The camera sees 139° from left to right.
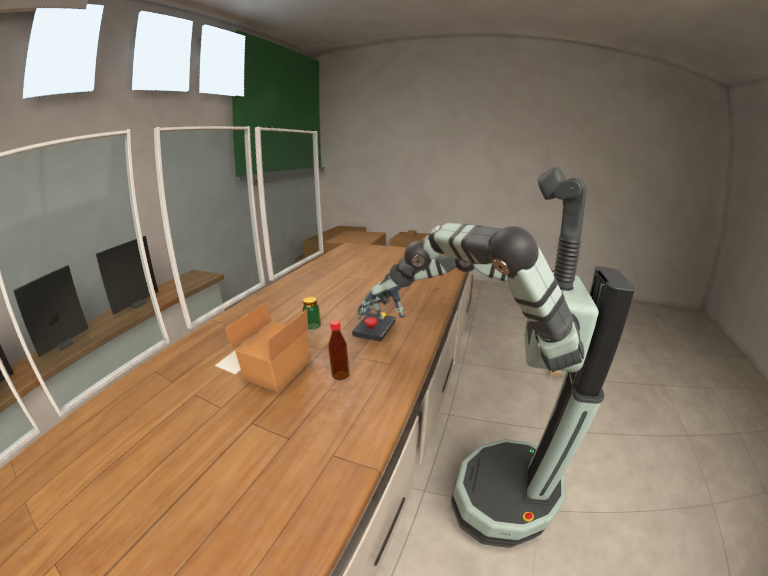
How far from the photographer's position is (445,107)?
337.6 cm

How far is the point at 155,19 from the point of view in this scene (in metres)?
1.371

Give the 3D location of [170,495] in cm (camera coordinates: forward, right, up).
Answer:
(54.8, -53.8, -52.3)

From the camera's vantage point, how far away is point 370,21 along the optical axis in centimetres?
264.4

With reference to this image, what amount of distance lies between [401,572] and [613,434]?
153.2cm

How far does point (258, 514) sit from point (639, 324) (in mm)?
3842

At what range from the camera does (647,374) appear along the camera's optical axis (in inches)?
77.69

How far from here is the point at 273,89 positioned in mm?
2942

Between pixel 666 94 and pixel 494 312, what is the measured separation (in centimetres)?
359.7

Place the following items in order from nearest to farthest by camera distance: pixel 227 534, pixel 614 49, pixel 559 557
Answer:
pixel 227 534 → pixel 559 557 → pixel 614 49

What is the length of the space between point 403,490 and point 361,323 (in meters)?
0.715

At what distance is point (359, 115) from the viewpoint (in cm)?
377.1

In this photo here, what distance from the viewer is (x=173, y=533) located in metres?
0.453

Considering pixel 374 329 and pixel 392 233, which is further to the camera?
pixel 392 233

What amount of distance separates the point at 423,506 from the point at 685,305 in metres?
4.457

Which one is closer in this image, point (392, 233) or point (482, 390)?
point (482, 390)

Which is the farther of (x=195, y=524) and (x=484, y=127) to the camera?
(x=484, y=127)

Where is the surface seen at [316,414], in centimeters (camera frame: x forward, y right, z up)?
(88.2, -20.2, -37.8)

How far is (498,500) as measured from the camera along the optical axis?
105.2 centimetres

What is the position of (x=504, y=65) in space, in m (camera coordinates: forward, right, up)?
(2.917, 1.427, 2.635)

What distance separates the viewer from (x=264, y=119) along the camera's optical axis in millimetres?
2943

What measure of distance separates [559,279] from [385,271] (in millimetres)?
1354

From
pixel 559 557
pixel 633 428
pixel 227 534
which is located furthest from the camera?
pixel 633 428
